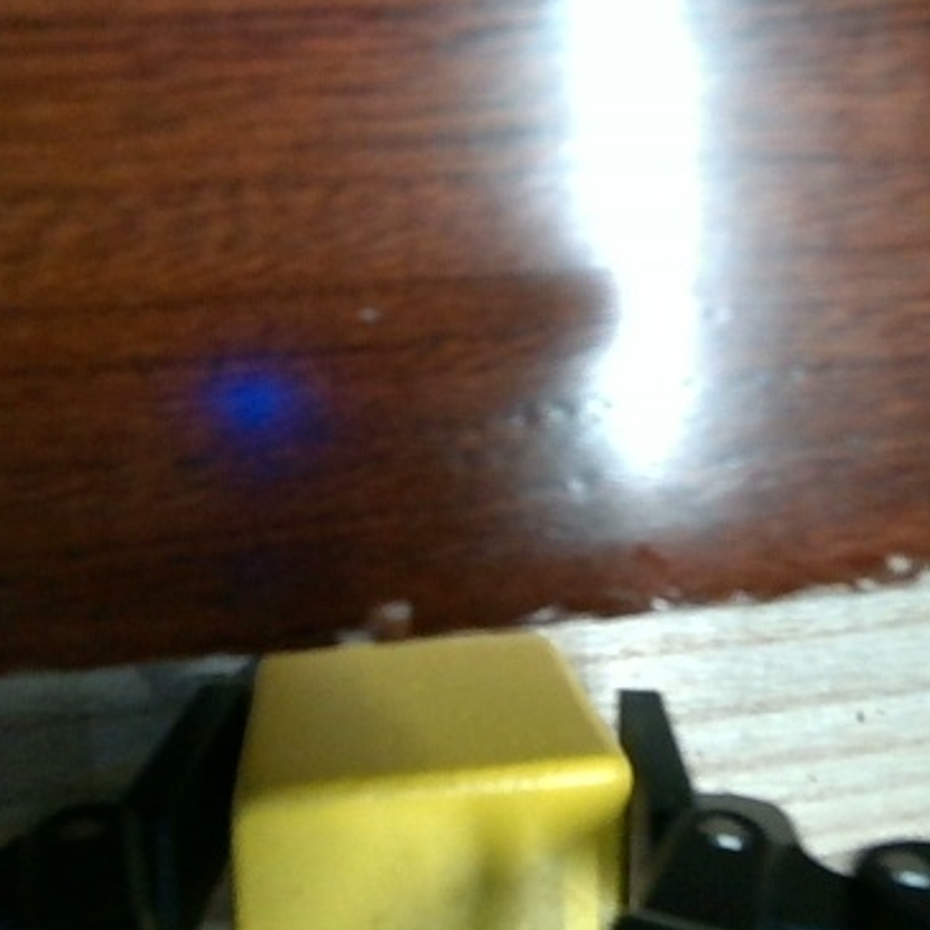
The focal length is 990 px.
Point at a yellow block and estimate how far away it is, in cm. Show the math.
Location: (431, 786)
Endpoints: (235, 811), (622, 811)
Size in the image = 622 - 235 = 387 px
True size ≈ 4.4 cm
Distance from the camera = focal length × true size / size in the image = 990 × 4.4 / 387 = 11.3 cm
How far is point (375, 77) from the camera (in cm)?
7.3
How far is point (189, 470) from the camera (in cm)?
7.2
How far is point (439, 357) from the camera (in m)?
0.075
